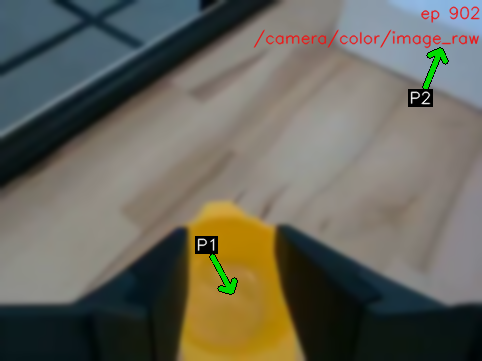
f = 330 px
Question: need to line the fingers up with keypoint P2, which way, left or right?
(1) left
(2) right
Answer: 2

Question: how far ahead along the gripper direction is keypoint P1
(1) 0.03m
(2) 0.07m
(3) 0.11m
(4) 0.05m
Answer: 4

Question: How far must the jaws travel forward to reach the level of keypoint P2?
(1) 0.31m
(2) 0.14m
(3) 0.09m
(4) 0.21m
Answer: 4

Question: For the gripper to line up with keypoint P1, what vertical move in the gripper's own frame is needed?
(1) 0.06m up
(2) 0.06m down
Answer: 2

